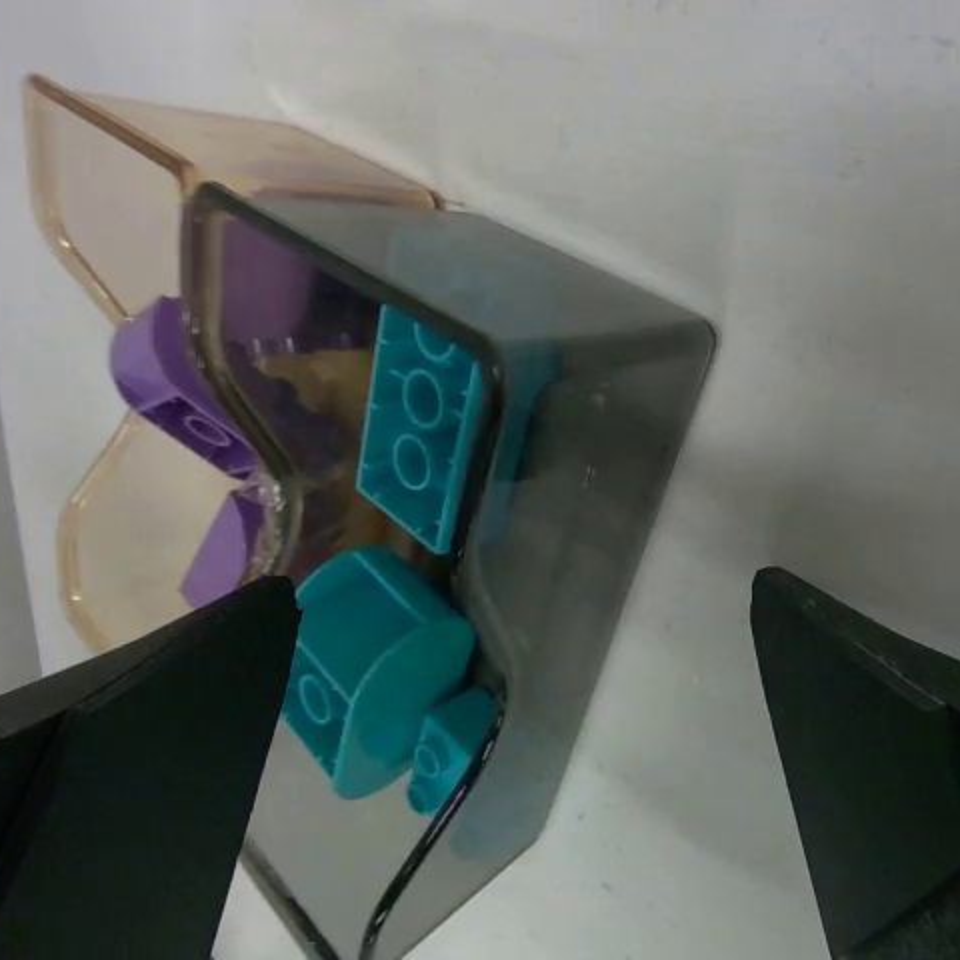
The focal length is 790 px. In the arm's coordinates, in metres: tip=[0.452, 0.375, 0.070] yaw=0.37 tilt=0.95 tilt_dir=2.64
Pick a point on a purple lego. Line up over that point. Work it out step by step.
Purple lego: pixel (161, 385)
Spot straight below the gripper: (589, 564)
Offset right in the image ≈ -0.108 m
Offset up in the image ≈ 0.035 m
Image right, in the arm's axes = (cos(yaw), sin(yaw)) = (cos(0.37), sin(0.37)) = (0.932, 0.362)
Image up, in the arm's axes = (-sin(yaw), cos(yaw)) = (-0.362, 0.932)
Move = offset right × image right + offset up × image up = -0.108 × (0.932, 0.362) + 0.035 × (-0.362, 0.932) = (-0.113, -0.006) m
Target = tip + move = (0.452, 0.375) + (-0.113, -0.006) = (0.339, 0.369) m
Length of the move = √((-0.113)² + (-0.006)²) = 0.113 m
Already lined up (within 0.02 m)? 0.113 ≥ 0.02, so no
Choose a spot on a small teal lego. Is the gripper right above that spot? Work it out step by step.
Small teal lego: pixel (455, 729)
Spot straight below the gripper: (589, 564)
Offset right in the image ≈ -0.039 m
Offset up in the image ≈ -0.048 m
Image right, in the arm's axes = (cos(yaw), sin(yaw)) = (cos(0.37), sin(0.37)) = (0.932, 0.362)
Image up, in the arm's axes = (-sin(yaw), cos(yaw)) = (-0.362, 0.932)
Move = offset right × image right + offset up × image up = -0.039 × (0.932, 0.362) + (-0.048) × (-0.362, 0.932) = (-0.019, -0.059) m
Target = tip + move = (0.452, 0.375) + (-0.019, -0.059) = (0.433, 0.316) m
Length of the move = √((-0.019)² + (-0.059)²) = 0.062 m
Lined up (within 0.02 m)? 0.062 ≥ 0.02, so no
